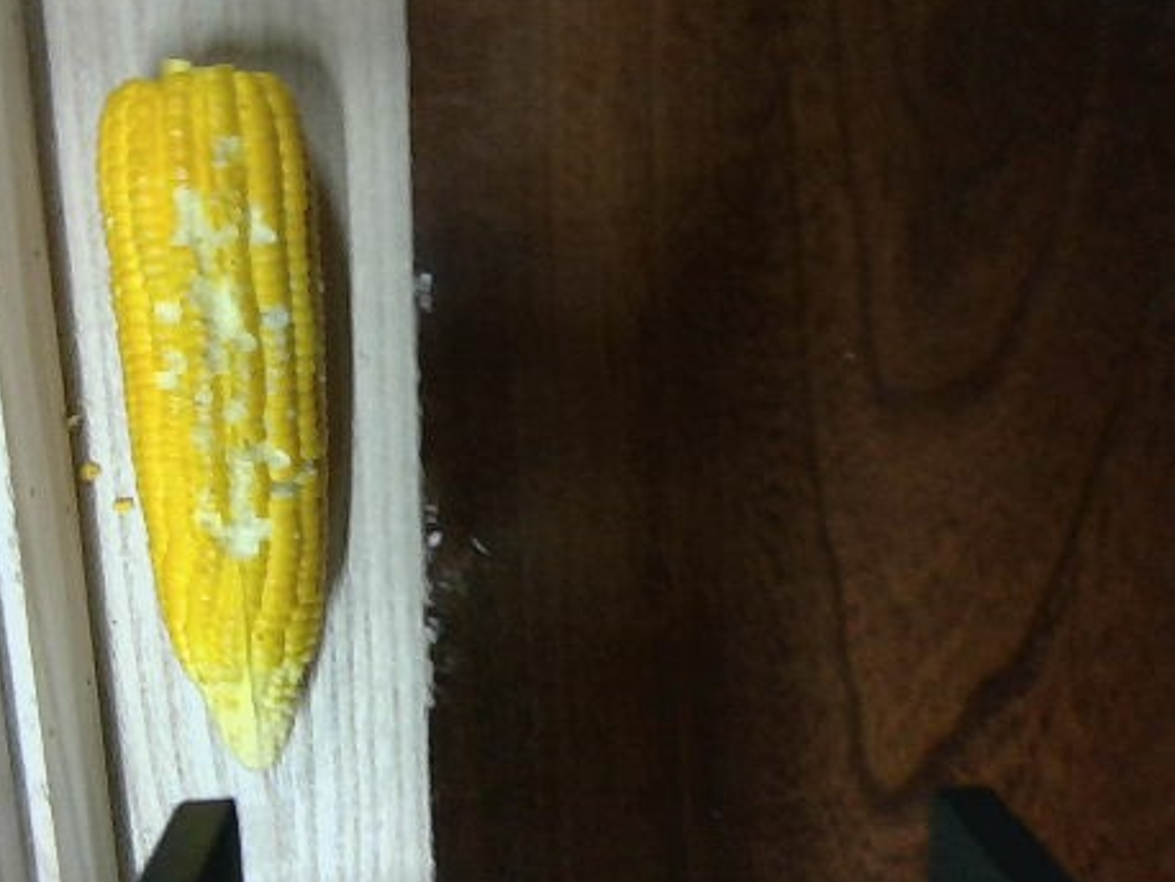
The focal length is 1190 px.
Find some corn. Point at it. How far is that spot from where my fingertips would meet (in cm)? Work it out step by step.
Where the fingertips would meet: pixel (576, 826), depth ≈ 16.0 cm
Corn: pixel (206, 203), depth ≈ 27.1 cm
Forward = object depth − fingertip depth = 27.1 − 16.0 = 11.1 cm
Right of the fingertips ≈ -7.6 cm
Down from the fingertips ≈ -10.2 cm
Straight-line distance = √(forward² + right² + down²) = √(11.1² + (-7.6)² + (-10.2)²) = 16.9 cm
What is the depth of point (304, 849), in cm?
36.6
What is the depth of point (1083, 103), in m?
0.228
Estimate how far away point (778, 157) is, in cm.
23.0
